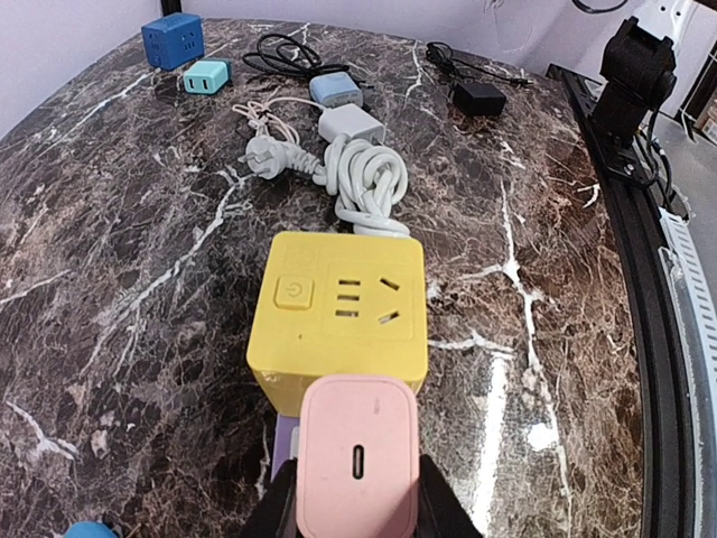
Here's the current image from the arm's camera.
Operator: How far from the camera would you say the surface at (443, 24) is in mm? Return JSON.
Robot: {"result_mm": 538}
Operator: How far from the camera would you say the surface at (641, 135) is in mm? Return JSON.
Robot: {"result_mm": 399}
Operator: How far from the camera would you say the surface at (457, 150) is in mm? Return JSON.
Robot: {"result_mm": 341}
Operator: How far from the camera would you say the surface at (450, 521) is in mm? Return JSON.
Robot: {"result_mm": 61}
Operator: How far from the camera would you say the surface at (589, 75) is in mm? Return JSON.
Robot: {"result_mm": 534}
Operator: How far from the camera would you say the surface at (458, 248) is in mm? Return JSON.
Robot: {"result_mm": 271}
Operator: how far away is the surface at (262, 230) from the camera in this shot
Use mm. Return JSON.
Robot: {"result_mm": 266}
